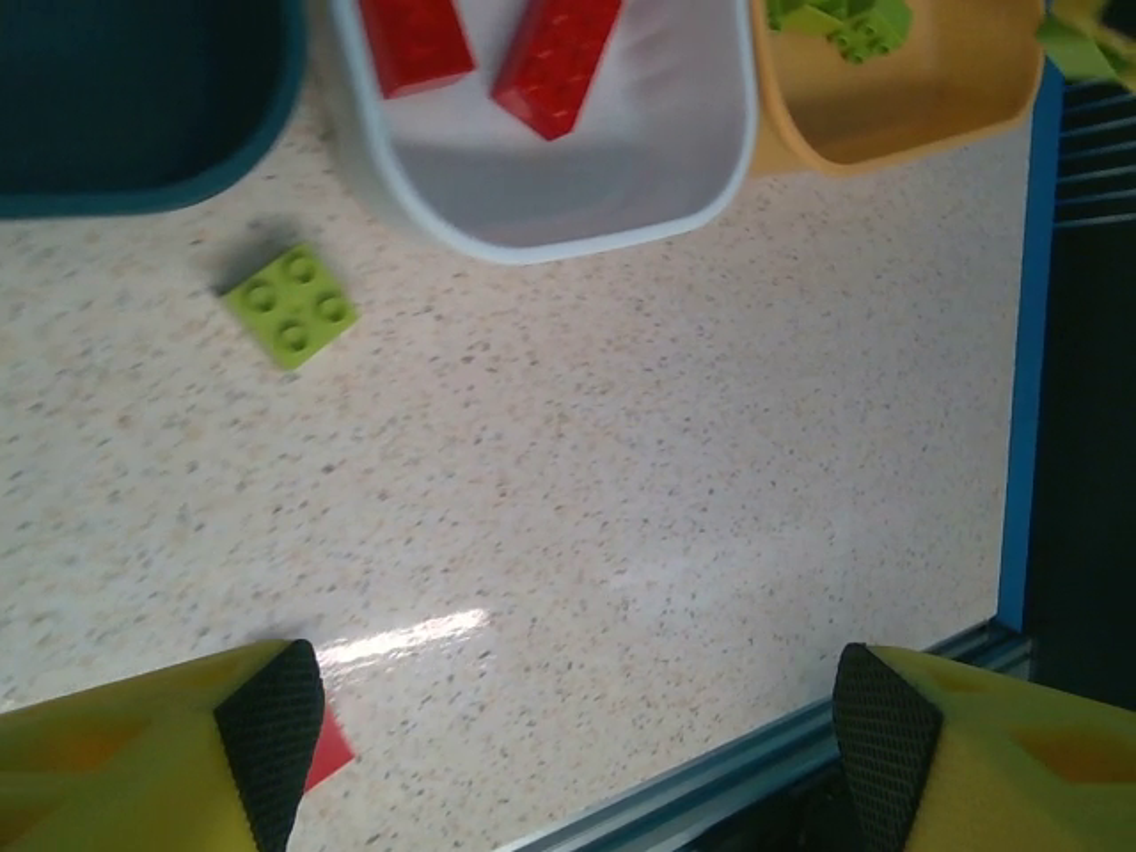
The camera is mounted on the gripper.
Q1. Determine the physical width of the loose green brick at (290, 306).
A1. ~1.3 in

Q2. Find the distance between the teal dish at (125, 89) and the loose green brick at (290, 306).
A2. ~3.1 in

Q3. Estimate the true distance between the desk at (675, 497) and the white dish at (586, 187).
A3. ~6.3 in

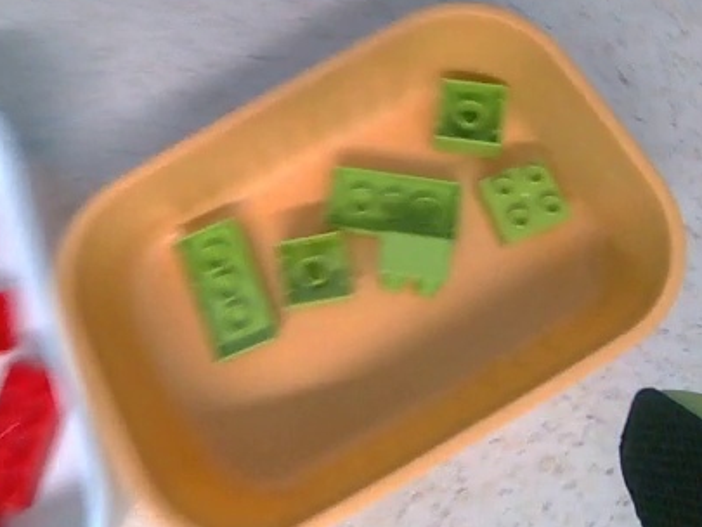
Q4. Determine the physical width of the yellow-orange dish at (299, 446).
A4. ~6.4 in

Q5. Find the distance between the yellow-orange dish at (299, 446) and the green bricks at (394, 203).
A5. ~4.9 in

